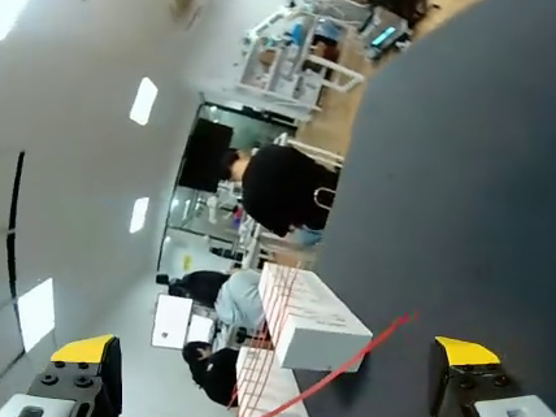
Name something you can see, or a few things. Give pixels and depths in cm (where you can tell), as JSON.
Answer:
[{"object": "red strand", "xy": [337, 373]}, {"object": "block", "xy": [317, 320], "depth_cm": 32.3}]

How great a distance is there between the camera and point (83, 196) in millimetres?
2550

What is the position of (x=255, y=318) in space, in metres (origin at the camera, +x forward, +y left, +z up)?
(1.434, 0.127, -0.612)

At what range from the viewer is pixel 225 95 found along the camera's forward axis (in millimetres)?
4806

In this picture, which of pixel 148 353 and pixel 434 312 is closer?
pixel 434 312

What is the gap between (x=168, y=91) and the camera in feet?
13.318

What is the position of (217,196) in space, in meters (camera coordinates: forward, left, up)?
(3.247, 0.726, 0.144)

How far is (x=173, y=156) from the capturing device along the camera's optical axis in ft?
18.035

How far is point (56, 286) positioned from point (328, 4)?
158.29 inches

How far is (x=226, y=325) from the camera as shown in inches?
88.61

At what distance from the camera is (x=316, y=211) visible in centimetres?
151.9

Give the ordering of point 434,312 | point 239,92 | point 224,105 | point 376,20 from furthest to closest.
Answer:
point 224,105 → point 239,92 → point 376,20 → point 434,312

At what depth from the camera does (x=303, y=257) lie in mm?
2217

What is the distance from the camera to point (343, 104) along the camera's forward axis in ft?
10.886

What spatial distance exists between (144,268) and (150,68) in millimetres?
4217

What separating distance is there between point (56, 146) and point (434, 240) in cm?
269.1

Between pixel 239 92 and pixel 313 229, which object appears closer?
pixel 313 229

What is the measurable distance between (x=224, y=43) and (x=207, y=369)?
195.83 inches
